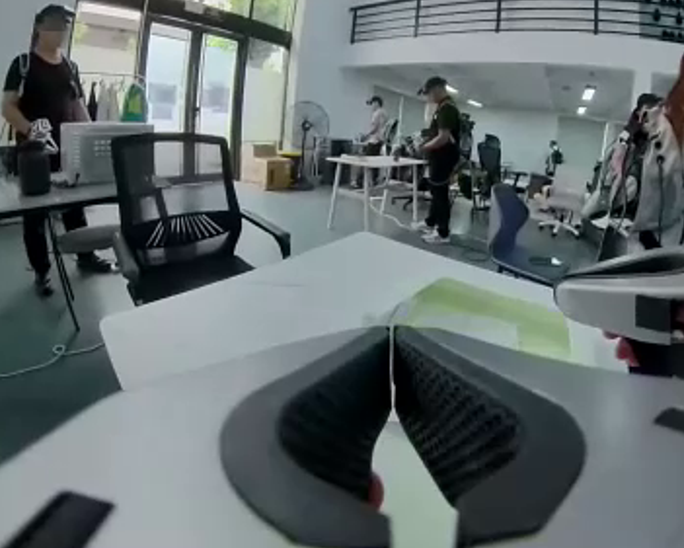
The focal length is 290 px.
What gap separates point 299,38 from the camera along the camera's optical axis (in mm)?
4691

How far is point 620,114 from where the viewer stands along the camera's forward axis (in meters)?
4.247

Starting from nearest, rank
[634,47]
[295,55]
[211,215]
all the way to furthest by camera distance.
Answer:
[211,215]
[634,47]
[295,55]

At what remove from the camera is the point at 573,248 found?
10.371ft

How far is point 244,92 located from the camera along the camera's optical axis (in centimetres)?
487.4

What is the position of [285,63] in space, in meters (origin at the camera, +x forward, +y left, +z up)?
(5.115, 1.354, 4.272)

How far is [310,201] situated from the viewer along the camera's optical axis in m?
4.701

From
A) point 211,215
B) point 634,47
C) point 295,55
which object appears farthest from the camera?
point 295,55

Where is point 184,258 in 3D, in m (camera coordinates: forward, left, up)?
(1.293, 0.703, 0.040)

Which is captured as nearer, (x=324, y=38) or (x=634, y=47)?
(x=634, y=47)

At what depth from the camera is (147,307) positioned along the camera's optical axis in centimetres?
52.4

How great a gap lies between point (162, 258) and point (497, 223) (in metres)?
1.791

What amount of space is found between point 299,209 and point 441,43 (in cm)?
418.4

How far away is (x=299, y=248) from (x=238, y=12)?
4.658 metres

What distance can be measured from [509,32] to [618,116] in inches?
152.71

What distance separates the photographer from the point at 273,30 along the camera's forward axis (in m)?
4.491

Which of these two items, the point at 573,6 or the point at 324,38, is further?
the point at 324,38

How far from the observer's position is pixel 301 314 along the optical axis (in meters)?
0.566

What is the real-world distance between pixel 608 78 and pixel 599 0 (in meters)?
1.399

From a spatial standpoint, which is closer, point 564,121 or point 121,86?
point 121,86

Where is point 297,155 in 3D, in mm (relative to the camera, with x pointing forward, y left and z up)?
(5545, 950, 2308)

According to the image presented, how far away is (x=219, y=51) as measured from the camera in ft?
13.687

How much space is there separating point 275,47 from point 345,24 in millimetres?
1908
